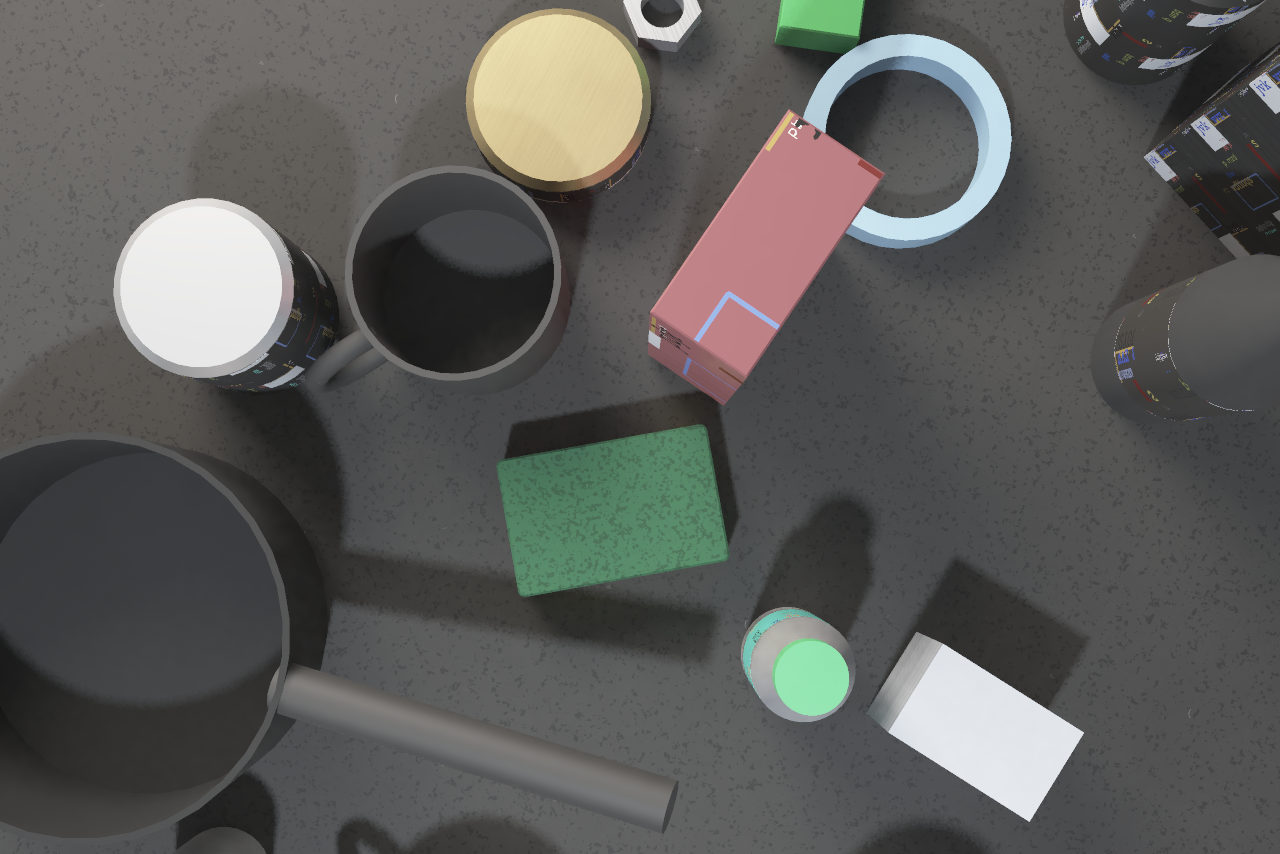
Camera-to-can seen at column 559, row 104 range?
(A) 75.0cm
(B) 143.0cm
Answer:
(A) 75.0cm
From the camera, how far is point column 98, row 697?
(A) 76.8cm
(B) 128.4cm
(C) 214.7cm
(D) 45.9cm
Answer:
(A) 76.8cm
Need to know the nearer one: the sponge seen at column 612, row 510 or the box seen at column 759, row 257.
(A) the box
(B) the sponge
Answer:
(A) the box
Guess how far point column 818, row 285 is from the lens.
(A) 53.0cm
(B) 78.1cm
Answer:
(B) 78.1cm
